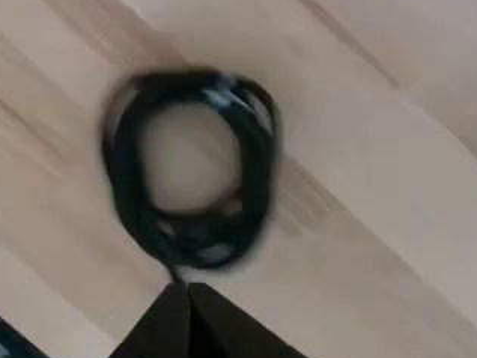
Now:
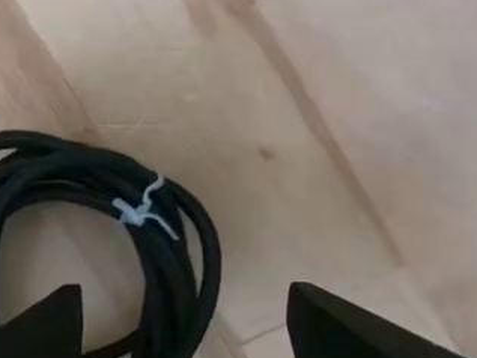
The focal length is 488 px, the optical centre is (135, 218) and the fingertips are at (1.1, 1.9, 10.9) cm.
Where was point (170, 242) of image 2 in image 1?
[248, 113]
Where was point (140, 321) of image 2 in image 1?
[237, 170]
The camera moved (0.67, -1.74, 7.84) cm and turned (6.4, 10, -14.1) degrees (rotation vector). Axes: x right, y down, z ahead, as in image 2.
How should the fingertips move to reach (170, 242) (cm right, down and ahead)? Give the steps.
In image 1: (248, 113)
Lens distortion: small
Corrected for the turn = (248, 113) rotated by (-6.4, -10, 14.1) degrees = (175, 190)
Disparity in y = 190 - 242 = -52 px
Pixels from centre = 190 - 218 = -28 px
Depth = (focal length * move down - pixels from centre * move ahead) / disparity = (488 * (-1.74) - (-28) * 7.84) / (-52) = (-849.12 - (-219.52)) / (-52) = -629.6 / (-52) = 12.1 cm
Right of the camera = (x - centre x) * depth / focal length = (170 - 135) * 12.1 / 488 = 0.9 cm
Down from the camera = (y - centre y) * depth / focal length = (242 - 218) * 12.1 / 488 = 0.6 cm
Offset = (right, down, depth) - fingertips = (0.9, 0.6, 12.1) - (1.1, 1.9, 10.9) = (-0.2, -1.3, 1.2) cm
Between the fingers? no
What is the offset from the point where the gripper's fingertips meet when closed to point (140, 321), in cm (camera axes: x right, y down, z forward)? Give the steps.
In image 1: (237, 170)
Lens distortion: small
Corrected for the turn = (237, 170) rotated by (-6.4, -10, 14.1) degrees = (153, 240)
Disparity in y = 240 - 321 = -81 px
Pixels from centre = 240 - 218 = 22 px
Depth = (focal length * move down - pixels from centre * move ahead) / disparity = (488 * (-1.74) - 22 * 7.84) / (-81) = (-849.12 - 172.48) / (-81) = -1021.6 / (-81) = 12.6 cm
Right of the camera = (x - centre x) * depth / focal length = (140 - 135) * 12.6 / 488 = 0.1 cm
Down from the camera = (y - centre y) * depth / focal length = (321 - 218) * 12.6 / 488 = 2.7 cm
Offset = (right, down, depth) - fingertips = (0.1, 2.7, 12.6) - (1.1, 1.9, 10.9) = (-1.0, 0.8, 1.7) cm
Between the fingers? maybe
